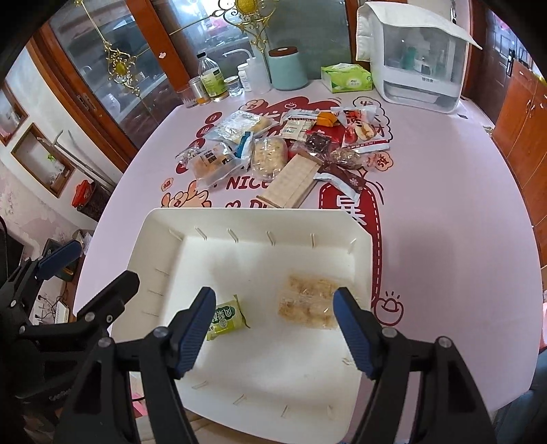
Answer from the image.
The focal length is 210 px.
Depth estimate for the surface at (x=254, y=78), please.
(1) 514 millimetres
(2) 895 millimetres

1

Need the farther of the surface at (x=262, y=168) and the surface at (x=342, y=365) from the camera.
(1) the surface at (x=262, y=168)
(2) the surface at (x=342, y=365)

1

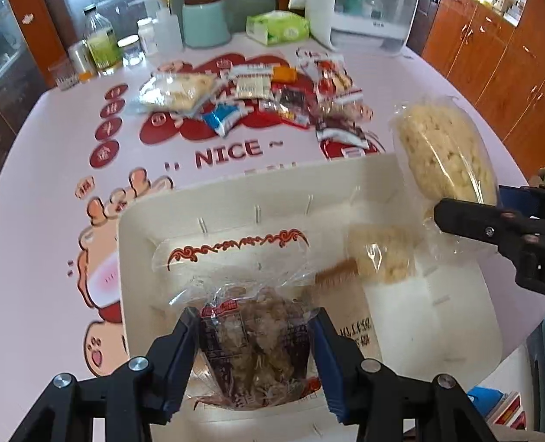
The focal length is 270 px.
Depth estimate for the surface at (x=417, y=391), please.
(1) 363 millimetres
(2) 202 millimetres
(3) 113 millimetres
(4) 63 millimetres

4

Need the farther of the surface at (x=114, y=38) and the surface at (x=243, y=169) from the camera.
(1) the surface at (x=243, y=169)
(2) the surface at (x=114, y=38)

2

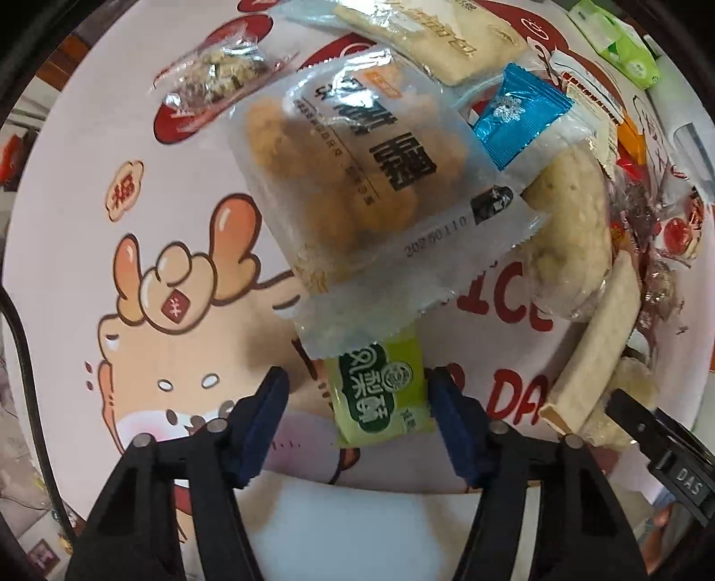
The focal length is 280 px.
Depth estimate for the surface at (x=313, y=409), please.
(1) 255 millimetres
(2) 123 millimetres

2

